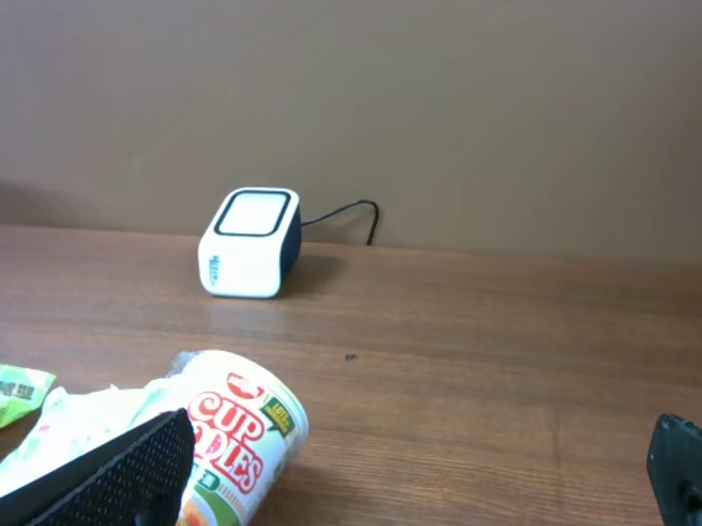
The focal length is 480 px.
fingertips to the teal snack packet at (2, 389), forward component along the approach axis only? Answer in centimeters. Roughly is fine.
20cm
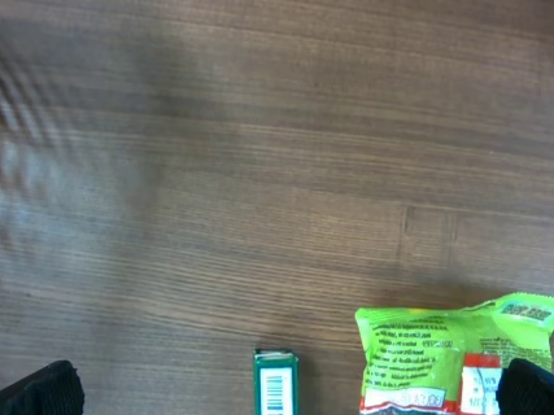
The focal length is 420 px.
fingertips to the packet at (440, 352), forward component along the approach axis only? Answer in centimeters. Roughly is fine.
12cm
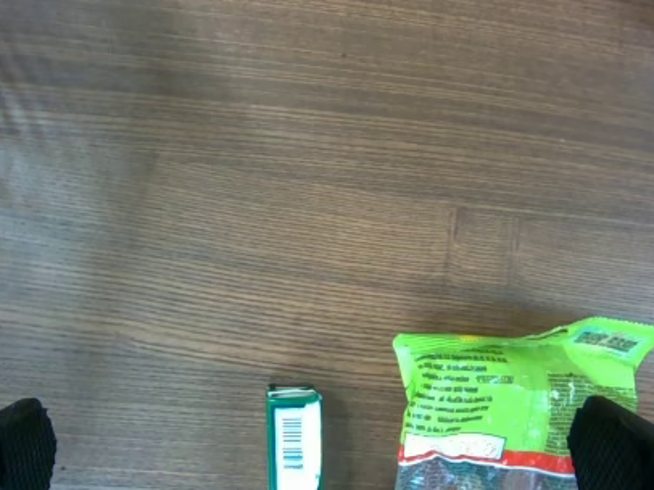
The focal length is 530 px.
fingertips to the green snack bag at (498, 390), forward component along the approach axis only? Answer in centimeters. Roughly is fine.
12cm
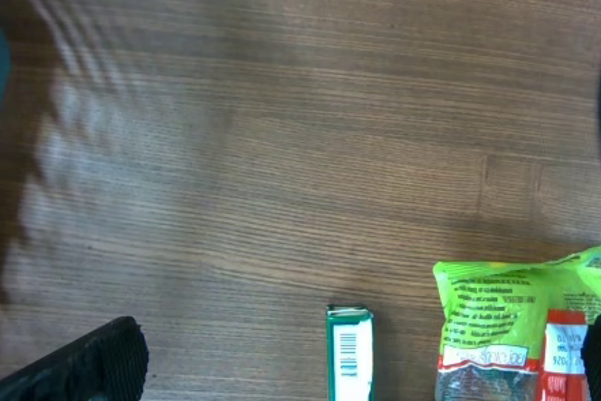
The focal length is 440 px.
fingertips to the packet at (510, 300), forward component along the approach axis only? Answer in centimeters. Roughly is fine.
12cm
